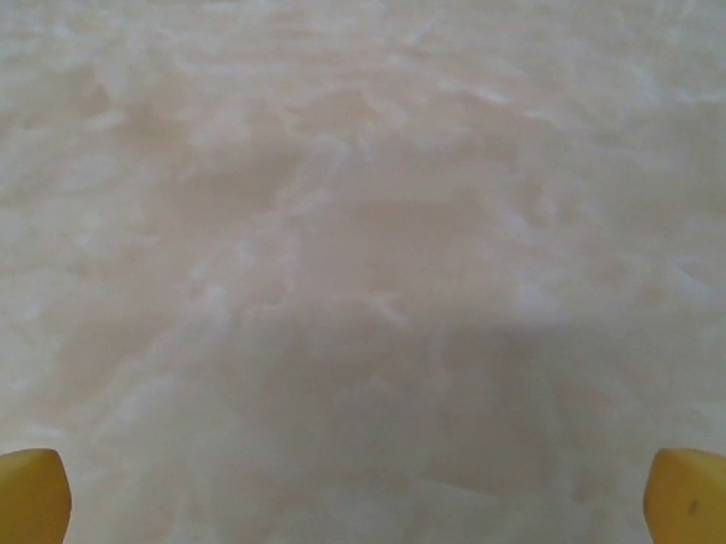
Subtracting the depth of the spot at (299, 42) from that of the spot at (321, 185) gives -50 millimetres.
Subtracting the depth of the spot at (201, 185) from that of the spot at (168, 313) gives -32 millimetres.
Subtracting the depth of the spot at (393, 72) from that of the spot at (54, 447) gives -91 millimetres.
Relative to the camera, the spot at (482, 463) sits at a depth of 181 millimetres.
